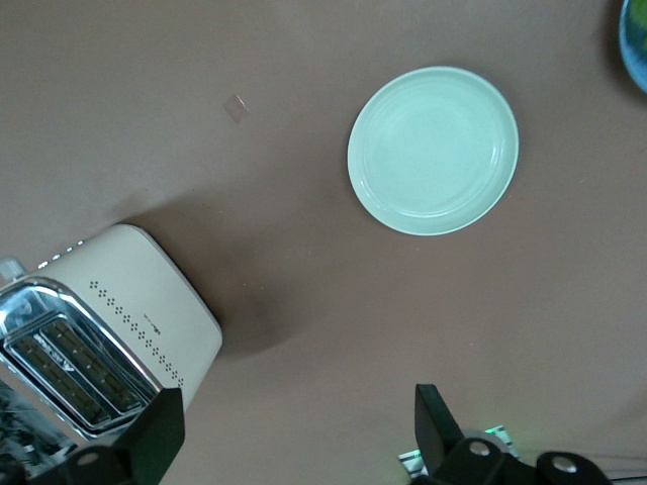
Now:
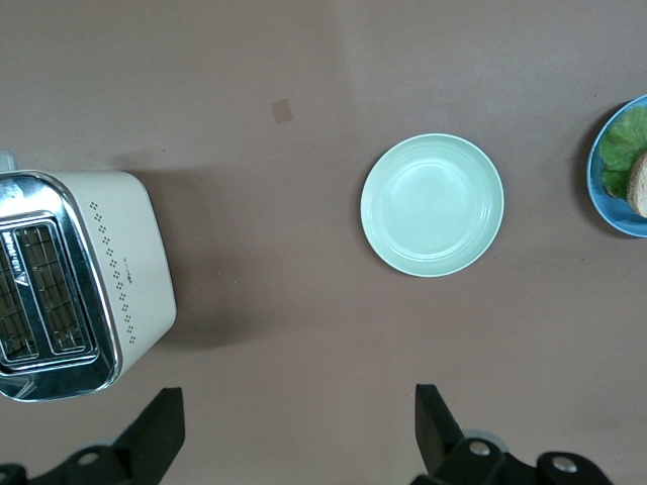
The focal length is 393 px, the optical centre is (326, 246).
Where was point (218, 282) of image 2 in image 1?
[247, 292]
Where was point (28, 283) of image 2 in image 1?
[73, 367]
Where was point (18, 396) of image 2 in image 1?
hidden
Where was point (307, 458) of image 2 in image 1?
[388, 417]
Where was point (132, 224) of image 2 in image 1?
[143, 277]
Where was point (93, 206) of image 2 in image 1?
[93, 285]
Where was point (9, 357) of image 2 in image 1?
[92, 422]
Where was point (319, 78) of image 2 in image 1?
[260, 57]
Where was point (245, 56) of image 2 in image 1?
[176, 65]
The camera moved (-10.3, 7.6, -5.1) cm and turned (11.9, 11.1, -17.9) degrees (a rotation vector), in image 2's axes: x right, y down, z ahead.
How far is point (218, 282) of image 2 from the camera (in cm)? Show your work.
Same point in image 1: (247, 292)
Lens distortion: small
With the camera's turn undone = (247, 292) rotated by (-11.9, -11.1, 17.9) degrees = (134, 340)
Disparity in x = 134 − 218 = -84 px
Pixels from centre = 134 − 326 = -192 px
Depth = (focal length × move right − pixels from centre × move ahead) ÷ disparity = (393 × (-10.3) − (-192) × (-5.1)) ÷ (-84) = (-4047.9 − 979.2) ÷ (-84) = -5027.1 ÷ (-84) = 59.8 cm
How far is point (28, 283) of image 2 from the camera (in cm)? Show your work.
Same point in image 1: (73, 367)
Lens distortion: small
With the camera's turn undone = (73, 367) rotated by (-11.9, -11.1, 17.9) degrees = (-127, 371)
Disparity in x = -127 − 28 = -155 px
Pixels from centre = -127 − 326 = -453 px
Depth = (focal length × move right − pixels from centre × move ahead) ÷ disparity = (393 × (-10.3) − (-453) × (-5.1)) ÷ (-155) = (-4047.9 − 2310.3) ÷ (-155) = -6358.2 ÷ (-155) = 41.0 cm
